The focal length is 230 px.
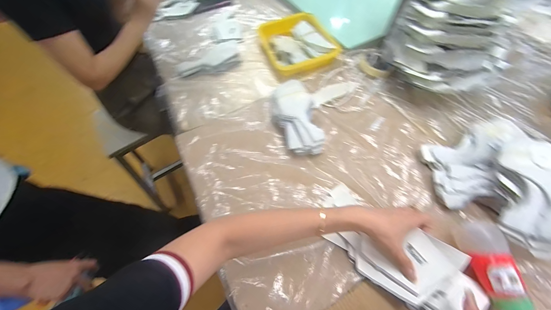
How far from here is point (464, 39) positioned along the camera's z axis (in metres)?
0.460

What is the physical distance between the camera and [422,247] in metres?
0.376

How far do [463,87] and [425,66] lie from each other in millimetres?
93

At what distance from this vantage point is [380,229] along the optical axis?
0.353 meters

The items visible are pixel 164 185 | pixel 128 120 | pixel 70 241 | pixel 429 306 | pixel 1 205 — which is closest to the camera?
pixel 429 306

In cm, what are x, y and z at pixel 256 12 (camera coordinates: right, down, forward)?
(-6.8, -52.1, 85.7)

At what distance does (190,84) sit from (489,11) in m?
0.709

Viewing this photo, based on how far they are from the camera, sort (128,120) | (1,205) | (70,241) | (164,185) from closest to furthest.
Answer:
(1,205) → (70,241) → (128,120) → (164,185)

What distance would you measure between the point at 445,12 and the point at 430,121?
224 mm

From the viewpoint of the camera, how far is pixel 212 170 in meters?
0.542

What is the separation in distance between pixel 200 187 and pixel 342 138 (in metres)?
0.345

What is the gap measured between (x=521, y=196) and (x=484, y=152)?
11.4 centimetres

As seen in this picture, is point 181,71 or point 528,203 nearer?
point 528,203

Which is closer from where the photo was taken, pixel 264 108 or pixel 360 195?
pixel 360 195

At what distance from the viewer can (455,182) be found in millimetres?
446

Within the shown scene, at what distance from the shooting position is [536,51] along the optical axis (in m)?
0.632

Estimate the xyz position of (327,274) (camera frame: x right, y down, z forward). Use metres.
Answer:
(0.091, 0.209, 0.410)

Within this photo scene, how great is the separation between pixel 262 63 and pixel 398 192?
52.5 centimetres

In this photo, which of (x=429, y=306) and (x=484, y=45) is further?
(x=484, y=45)

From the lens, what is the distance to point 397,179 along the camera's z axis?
49.1cm

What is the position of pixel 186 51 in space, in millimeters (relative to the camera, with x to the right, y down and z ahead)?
(-292, -338, 768)

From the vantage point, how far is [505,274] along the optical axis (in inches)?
13.45

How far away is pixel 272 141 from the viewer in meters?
0.565
